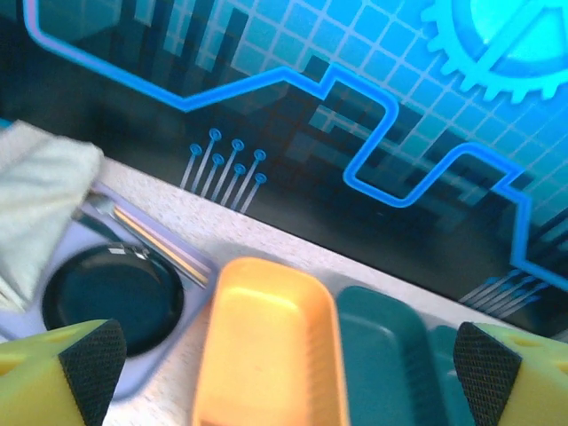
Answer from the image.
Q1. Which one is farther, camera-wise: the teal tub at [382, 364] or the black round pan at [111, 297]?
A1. The teal tub

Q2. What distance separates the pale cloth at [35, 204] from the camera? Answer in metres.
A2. 0.418m

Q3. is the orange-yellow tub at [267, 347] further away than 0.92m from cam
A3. No

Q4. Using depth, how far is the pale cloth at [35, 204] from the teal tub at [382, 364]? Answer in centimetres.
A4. 52.1cm

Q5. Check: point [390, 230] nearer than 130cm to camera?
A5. Yes

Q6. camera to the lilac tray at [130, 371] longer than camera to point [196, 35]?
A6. No

